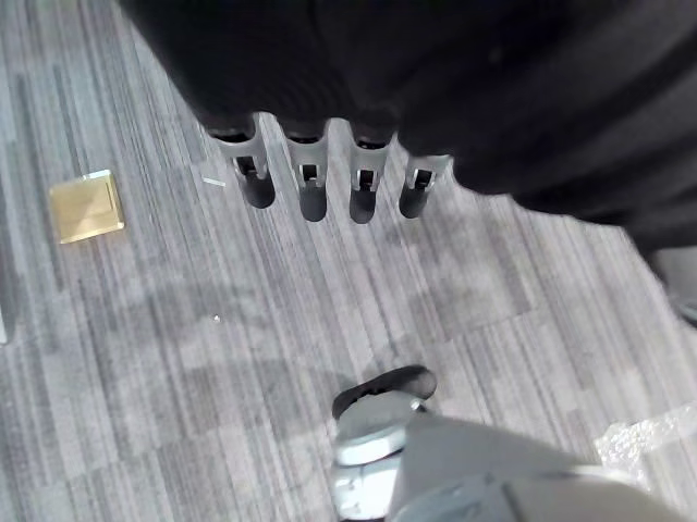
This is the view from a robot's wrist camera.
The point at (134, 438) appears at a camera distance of 52.3 cm.
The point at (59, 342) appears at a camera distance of 52.8 cm.
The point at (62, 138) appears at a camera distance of 56.2 cm.
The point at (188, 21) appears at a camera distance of 8.0 cm.
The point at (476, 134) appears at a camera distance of 9.1 cm.
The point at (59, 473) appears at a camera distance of 50.6 cm.
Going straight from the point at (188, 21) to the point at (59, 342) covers 63.7 cm.
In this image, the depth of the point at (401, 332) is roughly 57.8 cm.
